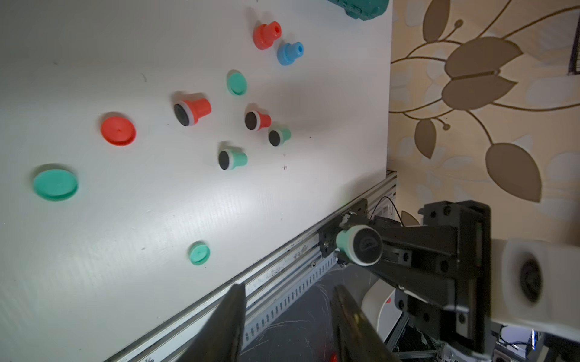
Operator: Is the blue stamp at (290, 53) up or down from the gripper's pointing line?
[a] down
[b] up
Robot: b
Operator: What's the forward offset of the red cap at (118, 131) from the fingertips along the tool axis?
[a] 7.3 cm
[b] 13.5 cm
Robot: b
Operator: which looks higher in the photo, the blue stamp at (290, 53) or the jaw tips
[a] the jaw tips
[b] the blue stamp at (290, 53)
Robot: b
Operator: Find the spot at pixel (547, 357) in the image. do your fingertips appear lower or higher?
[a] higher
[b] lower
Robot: a
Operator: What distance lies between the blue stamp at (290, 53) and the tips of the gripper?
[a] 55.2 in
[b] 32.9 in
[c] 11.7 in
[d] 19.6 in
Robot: c
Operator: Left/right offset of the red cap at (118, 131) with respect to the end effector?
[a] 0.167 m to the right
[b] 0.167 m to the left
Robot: b
